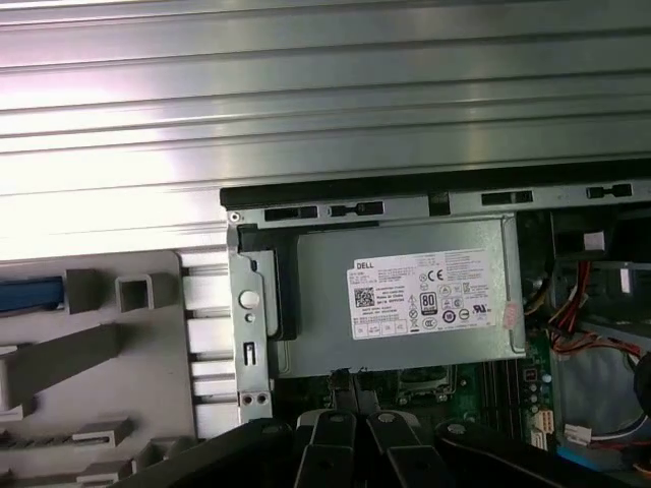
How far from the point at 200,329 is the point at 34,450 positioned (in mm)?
176

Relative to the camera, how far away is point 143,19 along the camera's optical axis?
0.372m

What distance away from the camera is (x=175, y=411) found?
1.187 ft

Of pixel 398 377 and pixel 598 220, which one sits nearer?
pixel 598 220

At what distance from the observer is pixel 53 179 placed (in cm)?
36.9

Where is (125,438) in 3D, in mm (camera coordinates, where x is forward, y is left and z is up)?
(359, 180, -171)

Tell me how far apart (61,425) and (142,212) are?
0.671 feet

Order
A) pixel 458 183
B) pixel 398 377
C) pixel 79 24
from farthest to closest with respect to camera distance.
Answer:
pixel 79 24 → pixel 398 377 → pixel 458 183

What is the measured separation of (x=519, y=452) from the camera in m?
0.097

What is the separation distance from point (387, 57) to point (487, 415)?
0.337m

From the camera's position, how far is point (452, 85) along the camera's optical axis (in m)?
0.375

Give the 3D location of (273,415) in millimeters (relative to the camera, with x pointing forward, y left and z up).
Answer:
(199, 26, -83)

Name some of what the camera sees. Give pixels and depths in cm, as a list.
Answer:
- grey slotted fixture [112, 356]: 35.6 cm

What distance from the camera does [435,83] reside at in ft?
1.229

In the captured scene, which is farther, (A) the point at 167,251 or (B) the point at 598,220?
(A) the point at 167,251

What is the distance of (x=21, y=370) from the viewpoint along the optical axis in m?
0.237

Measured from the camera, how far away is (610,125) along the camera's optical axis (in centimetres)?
37.8

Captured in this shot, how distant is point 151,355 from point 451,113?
0.355m
